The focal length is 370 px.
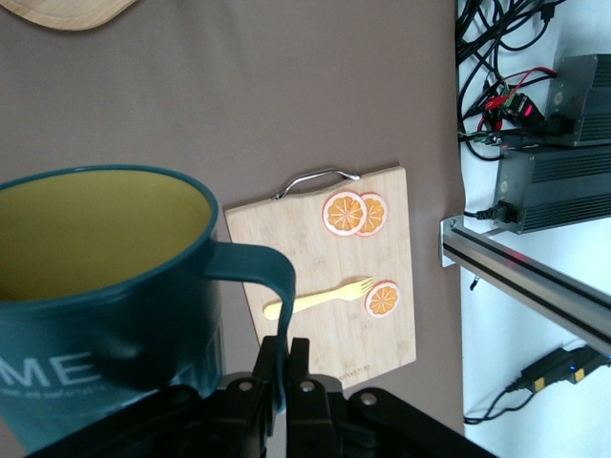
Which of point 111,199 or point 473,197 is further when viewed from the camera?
point 473,197

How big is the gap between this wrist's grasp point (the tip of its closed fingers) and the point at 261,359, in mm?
28

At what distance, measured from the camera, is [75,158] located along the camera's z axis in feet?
1.227

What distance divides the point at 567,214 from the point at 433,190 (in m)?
0.225

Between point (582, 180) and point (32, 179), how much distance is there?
0.663 m

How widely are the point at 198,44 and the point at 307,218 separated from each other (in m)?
0.225

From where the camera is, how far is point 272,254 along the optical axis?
123 mm

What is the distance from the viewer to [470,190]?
1.837ft

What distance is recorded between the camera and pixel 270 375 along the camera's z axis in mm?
132

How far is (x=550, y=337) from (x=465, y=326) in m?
0.249

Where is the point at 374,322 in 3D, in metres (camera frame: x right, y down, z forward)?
(0.099, 0.135, 0.555)

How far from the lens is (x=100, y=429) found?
0.321 ft

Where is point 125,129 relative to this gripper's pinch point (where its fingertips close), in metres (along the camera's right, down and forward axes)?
(-0.178, -0.169, 0.215)

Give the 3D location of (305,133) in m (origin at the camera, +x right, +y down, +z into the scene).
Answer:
(-0.003, -0.119, 0.442)

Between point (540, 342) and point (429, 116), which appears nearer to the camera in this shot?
point (429, 116)

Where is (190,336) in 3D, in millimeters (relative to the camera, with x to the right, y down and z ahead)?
(-36, 32, 114)

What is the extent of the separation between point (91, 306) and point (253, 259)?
4.8 centimetres

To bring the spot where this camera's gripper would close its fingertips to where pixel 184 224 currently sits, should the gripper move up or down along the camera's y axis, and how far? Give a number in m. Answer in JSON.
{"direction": "up", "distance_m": 0.065}

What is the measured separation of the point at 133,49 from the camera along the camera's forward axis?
0.359 m

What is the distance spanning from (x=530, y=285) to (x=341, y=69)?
1.079 ft

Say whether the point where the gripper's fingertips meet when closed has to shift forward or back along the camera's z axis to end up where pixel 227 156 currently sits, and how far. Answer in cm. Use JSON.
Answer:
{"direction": "forward", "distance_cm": 25.7}

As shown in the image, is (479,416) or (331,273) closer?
(331,273)

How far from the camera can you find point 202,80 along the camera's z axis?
38.8cm

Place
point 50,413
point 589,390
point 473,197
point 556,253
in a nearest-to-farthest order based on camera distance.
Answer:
point 50,413 → point 473,197 → point 556,253 → point 589,390

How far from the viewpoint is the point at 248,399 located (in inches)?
4.47

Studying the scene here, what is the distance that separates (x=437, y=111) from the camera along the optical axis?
488 mm

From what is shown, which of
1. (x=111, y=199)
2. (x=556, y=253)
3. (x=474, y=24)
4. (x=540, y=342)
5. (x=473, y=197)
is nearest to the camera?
(x=111, y=199)
